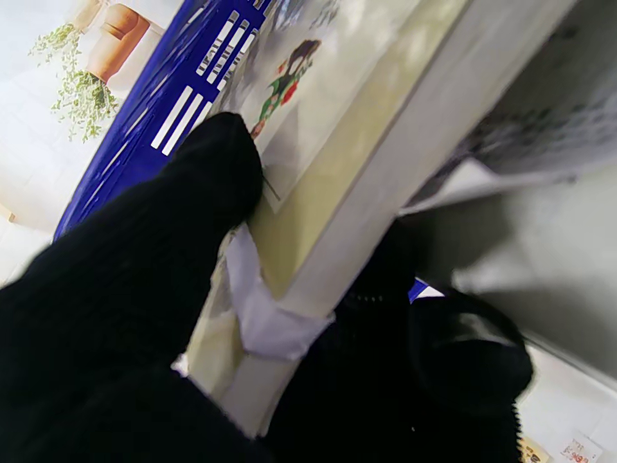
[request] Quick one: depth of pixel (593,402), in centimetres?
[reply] The camera is 45.1 centimetres from pixel (593,402).
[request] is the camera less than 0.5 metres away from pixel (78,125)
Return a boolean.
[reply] false
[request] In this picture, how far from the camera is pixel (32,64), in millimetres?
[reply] Depth: 657 millimetres.
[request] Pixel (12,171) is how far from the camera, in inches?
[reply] About 25.2 inches from the camera.
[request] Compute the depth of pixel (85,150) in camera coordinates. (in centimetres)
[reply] I'd estimate 60.8 centimetres.
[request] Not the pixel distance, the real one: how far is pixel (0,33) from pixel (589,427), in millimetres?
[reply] About 1194 millimetres.
